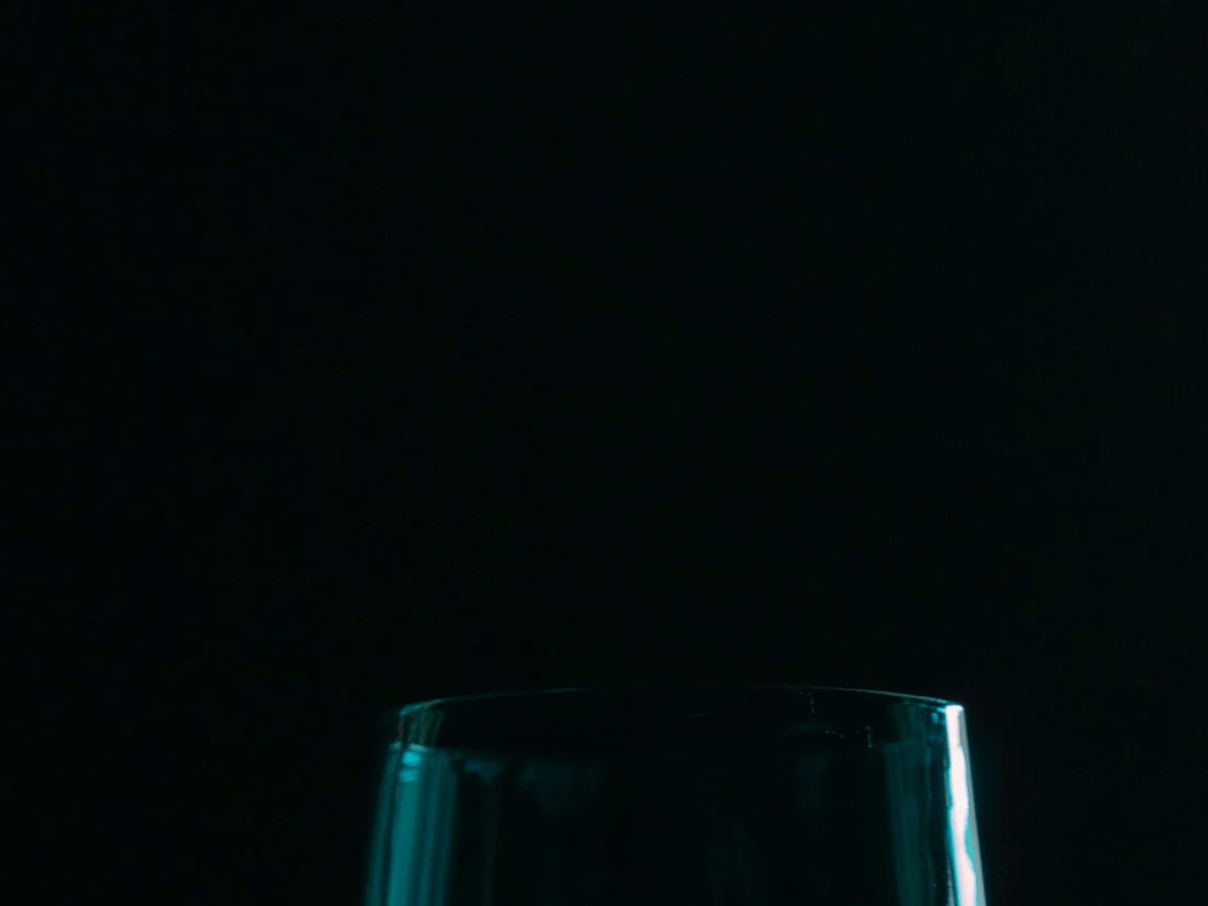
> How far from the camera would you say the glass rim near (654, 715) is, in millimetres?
about 439 mm
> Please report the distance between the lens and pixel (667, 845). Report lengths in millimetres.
about 437 mm
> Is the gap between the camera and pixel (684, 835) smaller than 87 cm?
yes
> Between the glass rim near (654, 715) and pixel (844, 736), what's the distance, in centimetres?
about 2.0 cm
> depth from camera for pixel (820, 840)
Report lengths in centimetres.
about 44.1 cm
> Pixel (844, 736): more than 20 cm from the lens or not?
yes
